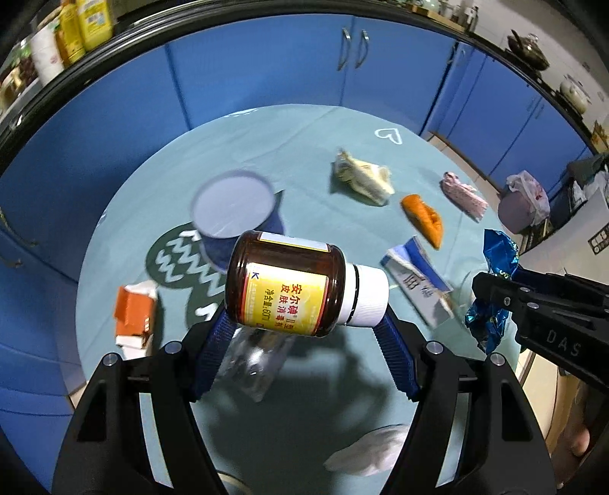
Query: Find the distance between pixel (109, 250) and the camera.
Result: It's roughly 20.9 cm from the lens.
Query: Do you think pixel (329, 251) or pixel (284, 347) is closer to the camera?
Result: That would be pixel (329, 251).
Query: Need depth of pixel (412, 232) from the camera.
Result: Somewhere near 23.2 cm.
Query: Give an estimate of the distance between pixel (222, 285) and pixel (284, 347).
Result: approx 7.6 cm
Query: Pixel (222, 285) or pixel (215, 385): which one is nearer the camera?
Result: Pixel (215, 385), it seems.
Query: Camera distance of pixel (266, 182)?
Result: Depth: 19.0 cm.
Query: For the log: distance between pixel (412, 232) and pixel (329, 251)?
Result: Close to 17.2 cm.
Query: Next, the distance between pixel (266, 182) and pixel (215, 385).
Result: Somewhere around 17.5 cm.
